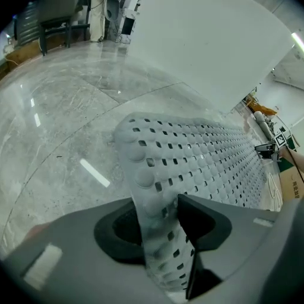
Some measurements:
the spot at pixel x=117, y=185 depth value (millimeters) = 120
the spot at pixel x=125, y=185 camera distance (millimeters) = 123
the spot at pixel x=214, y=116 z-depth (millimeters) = 311
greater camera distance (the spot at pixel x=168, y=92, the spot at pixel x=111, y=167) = spot at pixel x=168, y=92
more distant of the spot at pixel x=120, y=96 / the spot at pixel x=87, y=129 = spot at pixel x=120, y=96
